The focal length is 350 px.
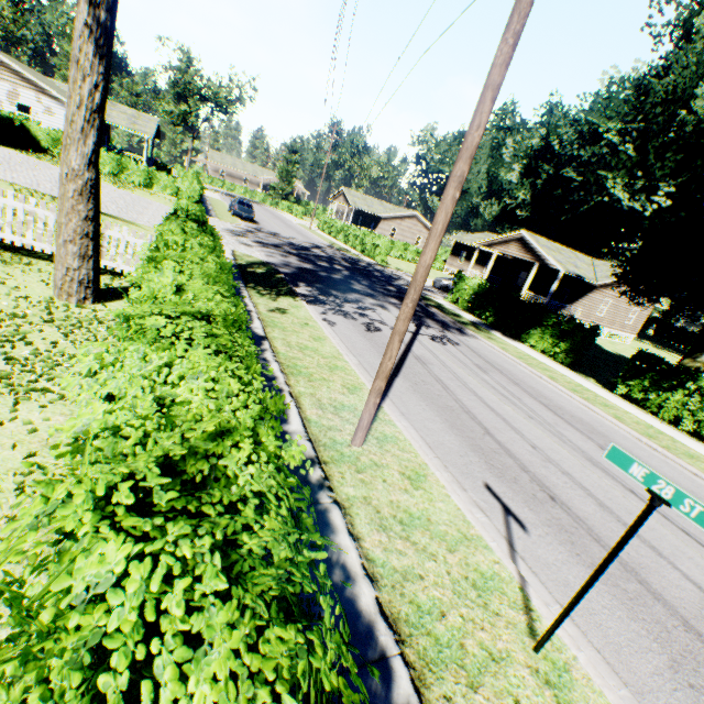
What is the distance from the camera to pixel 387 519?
4641mm

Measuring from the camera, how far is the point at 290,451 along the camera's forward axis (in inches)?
95.7

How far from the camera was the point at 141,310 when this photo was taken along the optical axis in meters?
3.39

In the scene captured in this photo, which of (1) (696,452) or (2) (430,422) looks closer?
(2) (430,422)

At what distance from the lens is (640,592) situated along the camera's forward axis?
5.00m

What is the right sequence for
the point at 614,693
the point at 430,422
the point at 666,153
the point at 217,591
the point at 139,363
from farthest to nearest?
the point at 666,153 → the point at 430,422 → the point at 614,693 → the point at 217,591 → the point at 139,363

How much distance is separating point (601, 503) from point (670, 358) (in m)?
41.9

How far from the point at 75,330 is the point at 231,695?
7.37 m

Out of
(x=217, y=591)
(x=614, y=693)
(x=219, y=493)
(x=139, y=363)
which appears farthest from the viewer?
(x=614, y=693)

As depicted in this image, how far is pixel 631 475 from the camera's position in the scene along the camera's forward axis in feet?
10.1

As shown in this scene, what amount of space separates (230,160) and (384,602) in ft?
298

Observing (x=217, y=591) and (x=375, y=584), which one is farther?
(x=375, y=584)

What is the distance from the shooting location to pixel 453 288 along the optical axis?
24594mm

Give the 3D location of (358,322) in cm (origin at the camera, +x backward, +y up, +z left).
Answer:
(-1311, 109, -23)

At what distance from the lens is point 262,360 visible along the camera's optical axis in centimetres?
774

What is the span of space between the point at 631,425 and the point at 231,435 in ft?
45.1

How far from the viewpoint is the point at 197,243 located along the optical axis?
25.7ft

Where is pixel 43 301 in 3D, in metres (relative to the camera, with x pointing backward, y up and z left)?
(-7.29, 1.04, 6.39)

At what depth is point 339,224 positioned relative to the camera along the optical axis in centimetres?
4166

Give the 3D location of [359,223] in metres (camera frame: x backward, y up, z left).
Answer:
(-62.94, 22.91, -1.28)

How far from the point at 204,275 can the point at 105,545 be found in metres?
4.74

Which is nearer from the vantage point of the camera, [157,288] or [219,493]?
[219,493]

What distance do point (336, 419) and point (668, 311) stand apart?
73585 millimetres
